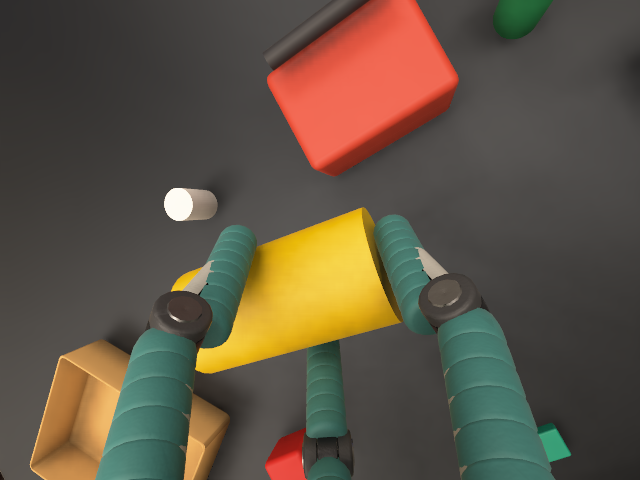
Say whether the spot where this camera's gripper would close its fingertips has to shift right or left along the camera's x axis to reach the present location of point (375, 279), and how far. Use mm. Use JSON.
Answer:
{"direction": "right", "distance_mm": 18}

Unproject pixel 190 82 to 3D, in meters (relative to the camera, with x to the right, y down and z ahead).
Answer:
(-0.156, -0.190, 0.418)

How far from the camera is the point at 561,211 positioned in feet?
1.09

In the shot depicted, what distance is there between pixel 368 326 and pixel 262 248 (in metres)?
0.05

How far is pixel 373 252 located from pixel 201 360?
0.250 feet

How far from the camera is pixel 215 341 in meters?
0.09

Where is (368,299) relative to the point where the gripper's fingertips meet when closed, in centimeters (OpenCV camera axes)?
(1.6, 0.1, -1.9)

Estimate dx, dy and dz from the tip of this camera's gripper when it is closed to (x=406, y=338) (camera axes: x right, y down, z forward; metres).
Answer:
(0.095, 0.090, 0.251)

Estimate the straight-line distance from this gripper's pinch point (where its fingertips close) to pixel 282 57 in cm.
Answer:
22.7

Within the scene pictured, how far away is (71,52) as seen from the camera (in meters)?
0.46

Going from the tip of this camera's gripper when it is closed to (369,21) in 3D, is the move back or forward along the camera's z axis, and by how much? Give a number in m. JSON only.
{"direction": "forward", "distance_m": 0.155}

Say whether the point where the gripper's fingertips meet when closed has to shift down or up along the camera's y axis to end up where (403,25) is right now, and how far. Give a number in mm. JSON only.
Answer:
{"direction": "up", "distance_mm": 189}

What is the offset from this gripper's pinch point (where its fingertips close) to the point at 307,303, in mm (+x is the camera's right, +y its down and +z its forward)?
(-3, 3, -15)

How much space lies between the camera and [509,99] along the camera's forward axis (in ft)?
1.09

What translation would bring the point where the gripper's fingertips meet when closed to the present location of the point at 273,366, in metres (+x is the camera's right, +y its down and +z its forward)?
(-0.056, 0.137, 0.295)

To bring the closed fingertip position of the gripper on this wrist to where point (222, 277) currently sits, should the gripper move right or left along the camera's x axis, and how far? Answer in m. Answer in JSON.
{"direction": "left", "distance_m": 0.027}

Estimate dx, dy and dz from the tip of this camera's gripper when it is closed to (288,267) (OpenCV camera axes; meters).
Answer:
(-0.010, -0.008, -0.012)

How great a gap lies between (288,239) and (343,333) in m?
0.04

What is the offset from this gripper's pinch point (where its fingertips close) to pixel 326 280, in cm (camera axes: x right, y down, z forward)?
(0.3, -0.5, -1.7)

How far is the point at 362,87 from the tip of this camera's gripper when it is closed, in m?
0.22
